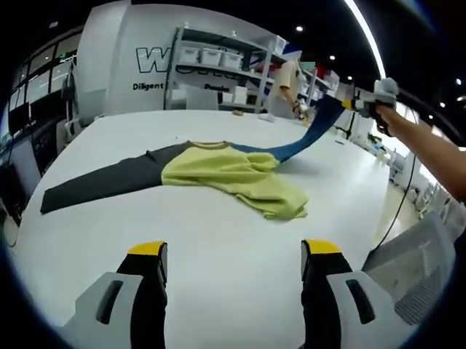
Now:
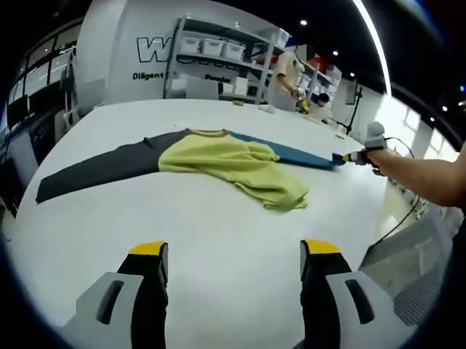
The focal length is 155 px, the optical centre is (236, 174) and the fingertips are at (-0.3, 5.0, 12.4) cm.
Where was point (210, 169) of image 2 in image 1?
[212, 182]
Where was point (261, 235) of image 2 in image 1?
[262, 244]
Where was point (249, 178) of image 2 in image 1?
[250, 190]
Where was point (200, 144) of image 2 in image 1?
[201, 157]
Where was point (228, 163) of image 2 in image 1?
[228, 176]
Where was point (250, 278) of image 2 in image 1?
[251, 285]
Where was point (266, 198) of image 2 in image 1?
[267, 209]
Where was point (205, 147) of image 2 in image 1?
[207, 160]
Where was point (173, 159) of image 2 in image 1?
[176, 173]
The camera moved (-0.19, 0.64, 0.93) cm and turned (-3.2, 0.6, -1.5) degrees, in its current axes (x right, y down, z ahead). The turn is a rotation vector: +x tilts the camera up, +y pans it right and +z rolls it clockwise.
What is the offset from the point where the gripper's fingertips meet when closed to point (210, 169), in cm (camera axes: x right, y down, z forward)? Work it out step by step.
Same point in image 1: (212, 182)
Lens distortion: small
Corrected for the turn = (212, 182) rotated by (3.2, -0.6, 1.5) degrees = (210, 173)
Parallax in y = 173 - 169 = 4 px, too small to triangulate
Depth ≈ 29.0 cm
Right of the camera = (x - centre x) × depth / focal length = (210 - 236) × 29.0 / 155 = -4.9 cm
Down from the camera = (y - centre y) × depth / focal length = (169 - 174) × 29.0 / 155 = -0.9 cm
Offset = (right, down, depth) - fingertips = (-4.9, -0.9, 29.0) - (-0.3, 5.0, 12.4) = (-4.6, -5.9, 16.6) cm
Between the fingers? no
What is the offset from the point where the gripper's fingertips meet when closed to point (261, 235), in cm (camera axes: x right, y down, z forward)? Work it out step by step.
Same point in image 1: (262, 244)
Lens distortion: small
Corrected for the turn = (262, 244) rotated by (3.2, -0.6, 1.5) degrees = (258, 234)
Parallax in x = 258 - 261 = -3 px, too small to triangulate
Depth ≈ 20.0 cm
Right of the camera ≈ 3.5 cm
Down from the camera ≈ 8.4 cm
Offset = (right, down, depth) - fingertips = (3.5, 8.4, 20.0) - (-0.3, 5.0, 12.4) = (3.8, 3.4, 7.6) cm
Between the fingers? no
